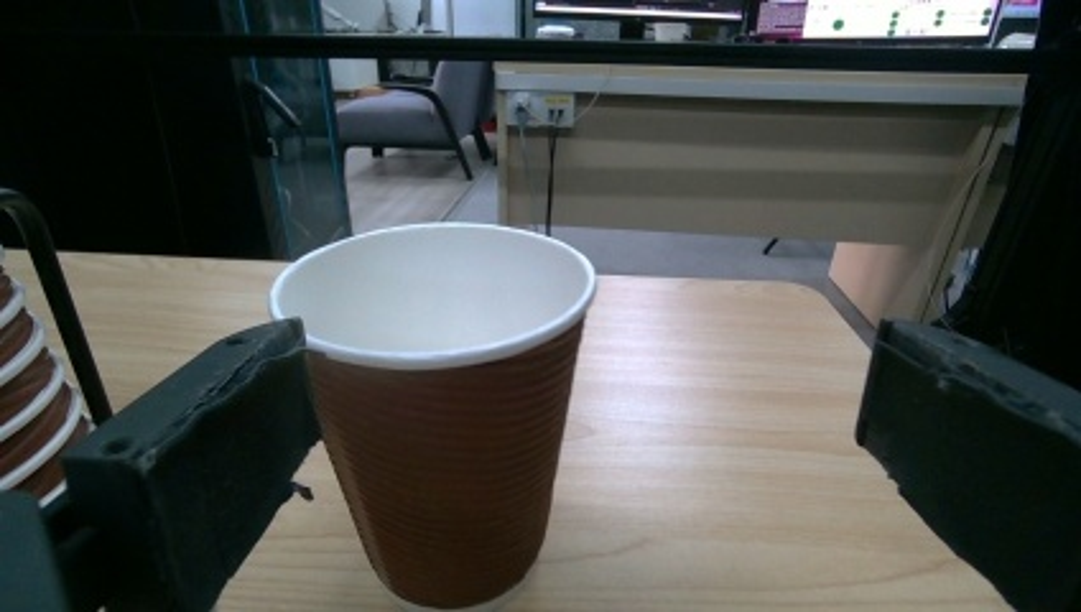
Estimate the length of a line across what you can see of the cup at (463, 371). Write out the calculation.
Actual span: about 11.8 cm
Opposite edges: (407, 225), (535, 556)
Apparent span = sqrt((535 - 407)^2 + (556 - 225)^2) = 355 px
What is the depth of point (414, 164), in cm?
357.5
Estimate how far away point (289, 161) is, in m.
1.634
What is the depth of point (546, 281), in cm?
17.8
